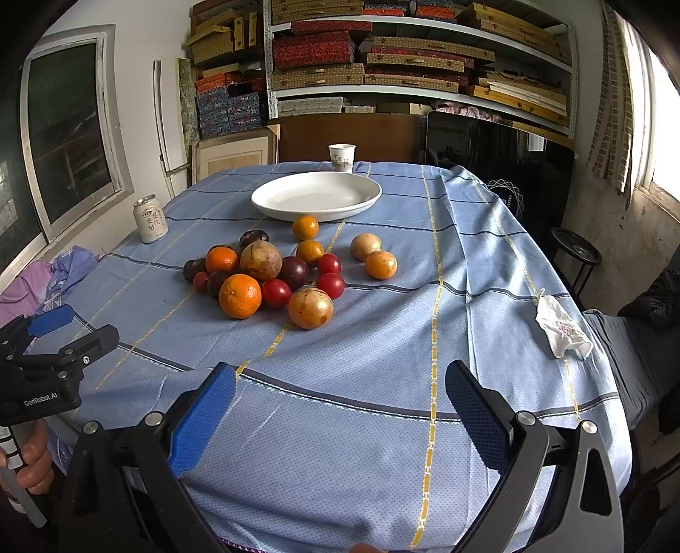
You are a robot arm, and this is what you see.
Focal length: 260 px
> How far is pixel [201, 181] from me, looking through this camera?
71.9 centimeters.
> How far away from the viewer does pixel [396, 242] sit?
38.9 centimeters.
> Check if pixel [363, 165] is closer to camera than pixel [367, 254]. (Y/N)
N.
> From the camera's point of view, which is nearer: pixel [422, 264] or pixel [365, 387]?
Pixel [365, 387].
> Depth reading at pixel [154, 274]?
34.7 centimeters.
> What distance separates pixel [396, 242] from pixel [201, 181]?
69.8 centimeters.
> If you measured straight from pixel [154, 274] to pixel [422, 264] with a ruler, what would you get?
41.5 centimeters.
